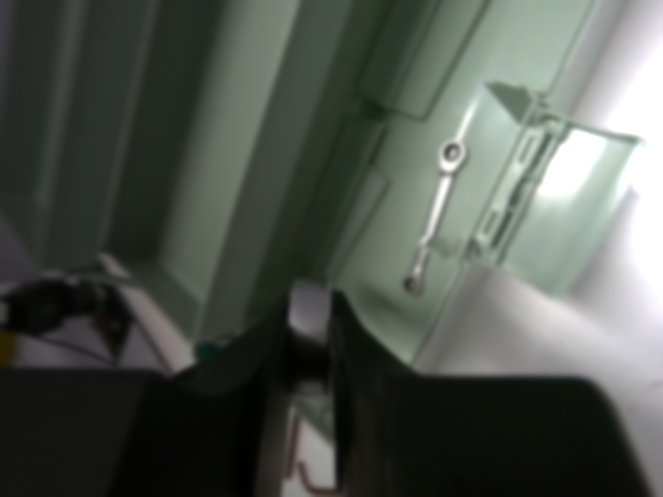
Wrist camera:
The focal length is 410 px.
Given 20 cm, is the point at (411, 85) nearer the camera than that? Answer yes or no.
no
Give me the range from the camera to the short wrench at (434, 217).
~35.3 cm
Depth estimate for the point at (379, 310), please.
~39.3 cm
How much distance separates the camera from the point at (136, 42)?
~29.0 cm
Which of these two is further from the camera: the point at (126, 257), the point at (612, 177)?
the point at (126, 257)
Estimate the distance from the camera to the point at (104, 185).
~32.2 cm
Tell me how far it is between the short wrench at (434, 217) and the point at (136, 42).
~26.8 cm
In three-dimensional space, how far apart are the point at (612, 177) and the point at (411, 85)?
~20.9 cm
